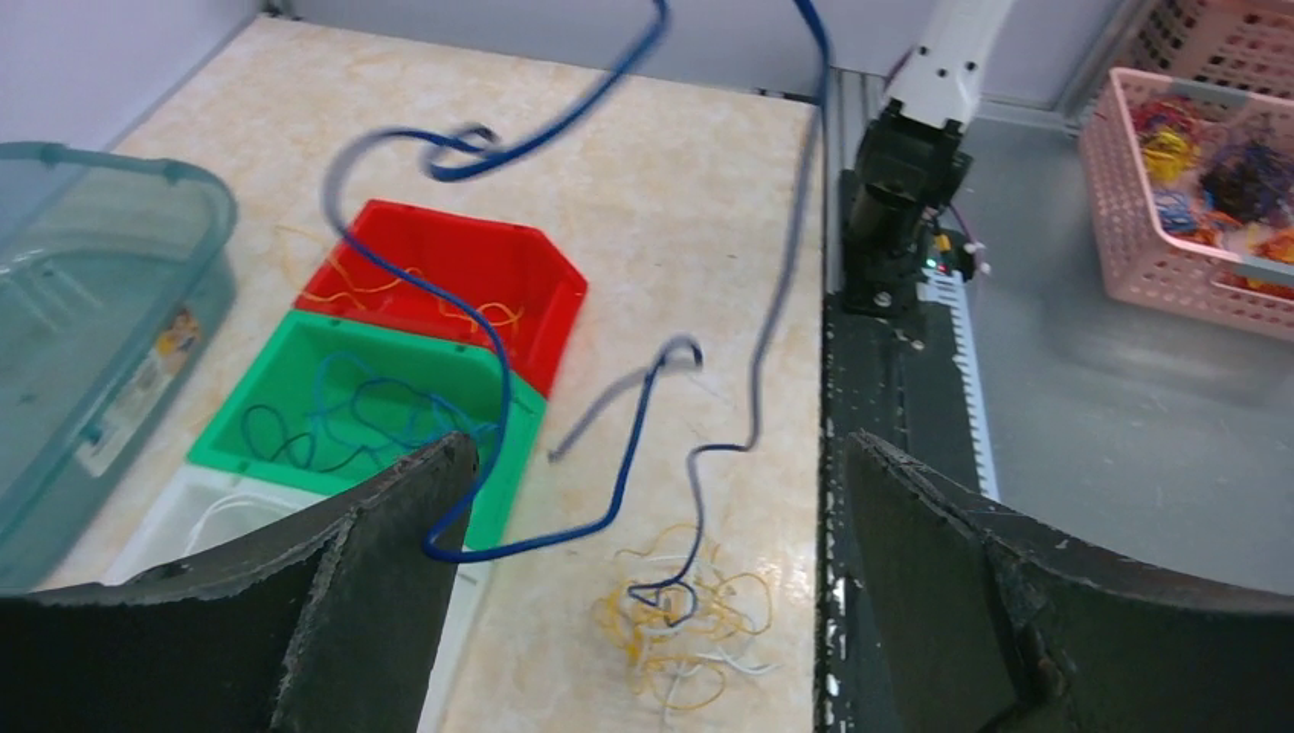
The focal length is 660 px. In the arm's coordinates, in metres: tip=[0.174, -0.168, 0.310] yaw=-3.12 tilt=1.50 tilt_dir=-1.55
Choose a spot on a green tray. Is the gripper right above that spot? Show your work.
Green tray: at (450, 370)
Spot straight below the gripper: (654, 698)
Error right in the image: about -0.139 m
Error up in the image: about 0.188 m
Image right, in the arm's axes = (cos(yaw), sin(yaw)) = (cos(-3.12), sin(-3.12)) = (-1.000, -0.022)
Image up, in the arm's axes = (-sin(yaw), cos(yaw)) = (0.022, -1.000)
Move = error right * image right + error up * image up = -0.139 * (-1.000, -0.022) + 0.188 * (0.022, -1.000) = (0.143, -0.185) m
New position = tip + move = (0.174, -0.168) + (0.143, -0.185) = (0.317, -0.353) m
Length of the move = sqrt(0.143^2 + (-0.185)^2) = 0.234 m
Lined up (within 0.02 m)? 0.234 >= 0.02, so no
